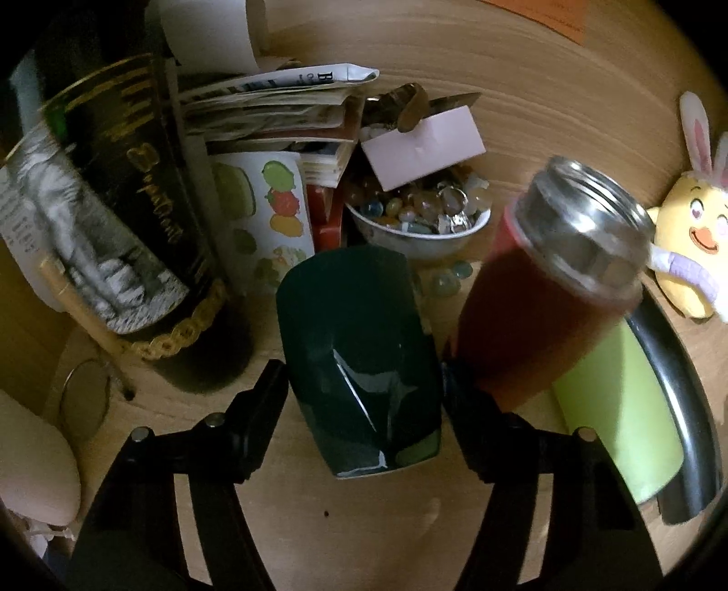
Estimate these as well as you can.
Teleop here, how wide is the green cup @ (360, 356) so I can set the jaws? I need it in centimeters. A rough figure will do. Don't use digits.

six centimetres

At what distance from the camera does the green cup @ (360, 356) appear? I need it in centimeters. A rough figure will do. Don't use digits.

ten centimetres

